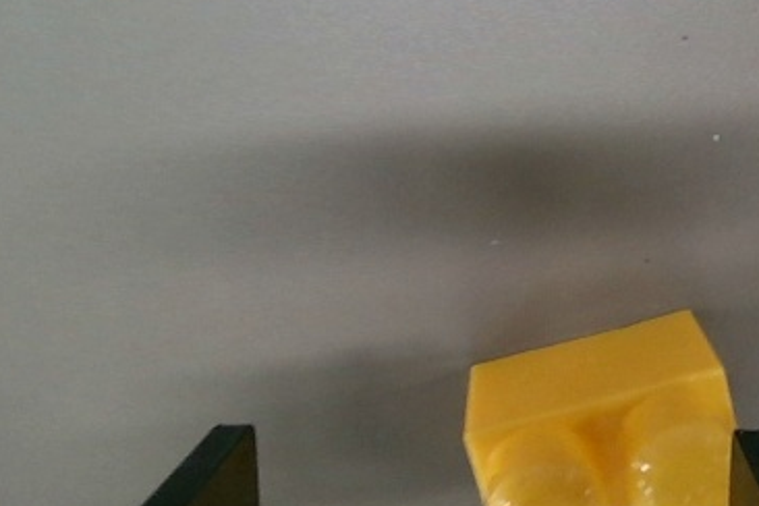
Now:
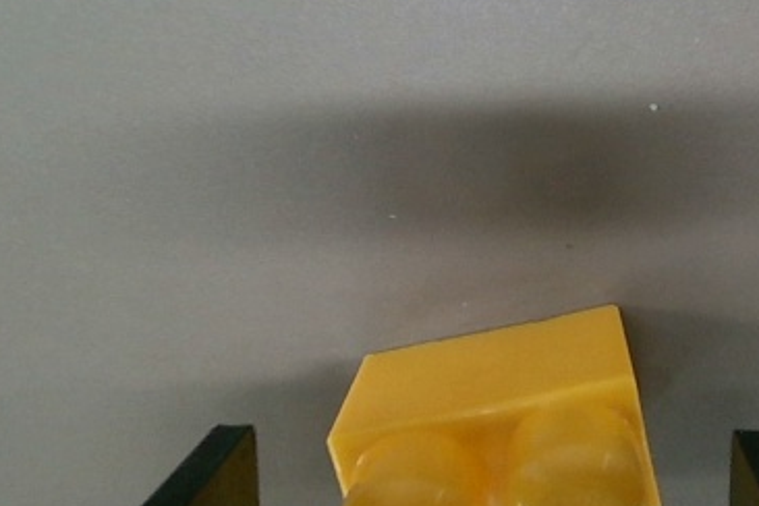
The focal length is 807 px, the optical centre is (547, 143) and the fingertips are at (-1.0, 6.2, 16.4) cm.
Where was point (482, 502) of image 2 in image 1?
[606, 480]
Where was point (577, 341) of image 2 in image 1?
[663, 341]
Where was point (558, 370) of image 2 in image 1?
[653, 366]
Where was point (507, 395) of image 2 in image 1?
[611, 389]
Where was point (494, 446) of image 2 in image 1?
[608, 433]
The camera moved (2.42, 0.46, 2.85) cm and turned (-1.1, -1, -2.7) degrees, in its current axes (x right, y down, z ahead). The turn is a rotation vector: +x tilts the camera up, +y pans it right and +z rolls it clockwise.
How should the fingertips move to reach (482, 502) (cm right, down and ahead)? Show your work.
Match in image 1: (606, 480)
Lens distortion: small
Corrected for the turn = (606, 480) rotated by (1.1, 1, 2.7) degrees = (604, 465)
Shift in x = 604 - 482 = 122 px
Pixels from centre = 604 - 547 = 57 px
Depth = (focal length * move right - pixels from centre * move ahead) / shift = (807 * 2.42 - 57 * 2.85) / 122 = (1952.94 - 162.45) / 122 = 1790.49 / 122 = 14.7 cm
Right of the camera = (x - centre x) * depth / focal length = (482 - 547) * 14.7 / 807 = -1.2 cm
Down from the camera = (y - centre y) * depth / focal length = (502 - 143) * 14.7 / 807 = 6.5 cm
Offset = (right, down, depth) - fingertips = (-1.2, 6.5, 14.7) - (-1.0, 6.2, 16.4) = (-0.2, 0.3, -1.7) cm
Between the fingers? yes
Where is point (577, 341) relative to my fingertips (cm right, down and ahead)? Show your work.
Match in image 1: (663, 341)
Lens distortion: small
Corrected for the turn = (663, 341) rotated by (1.1, 1, 2.7) degrees = (668, 331)
Shift in x = 668 - 577 = 91 px
Pixels from centre = 668 - 547 = 121 px
Depth = (focal length * move right - pixels from centre * move ahead) / shift = (807 * 2.42 - 121 * 2.85) / 91 = (1952.94 - 344.85) / 91 = 1608.09 / 91 = 17.7 cm
Right of the camera = (x - centre x) * depth / focal length = (577 - 547) * 17.7 / 807 = 0.7 cm
Down from the camera = (y - centre y) * depth / focal length = (341 - 143) * 17.7 / 807 = 4.3 cm
Offset = (right, down, depth) - fingertips = (0.7, 4.3, 17.7) - (-1.0, 6.2, 16.4) = (1.7, -1.9, 1.3) cm
Between the fingers? maybe
